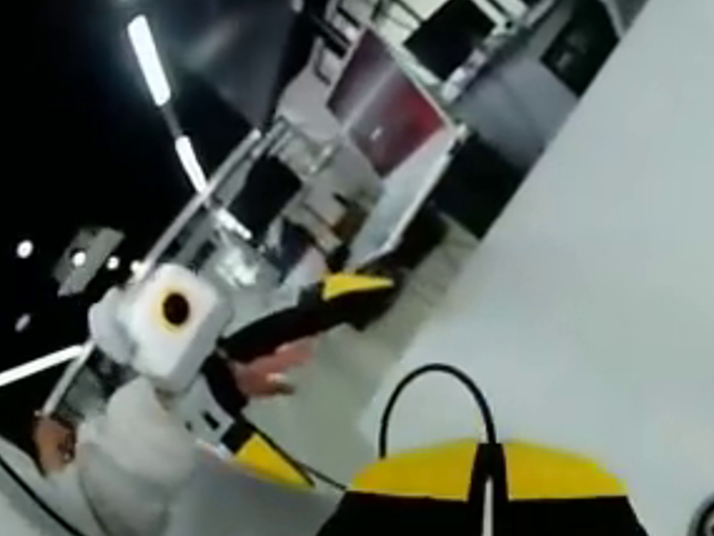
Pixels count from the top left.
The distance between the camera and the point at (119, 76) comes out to 3.48 meters.
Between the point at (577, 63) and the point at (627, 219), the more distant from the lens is the point at (577, 63).
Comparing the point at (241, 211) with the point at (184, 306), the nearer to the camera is the point at (184, 306).
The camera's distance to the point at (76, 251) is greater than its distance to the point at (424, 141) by 3.44 meters.
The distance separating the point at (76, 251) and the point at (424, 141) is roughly 4.36 meters.
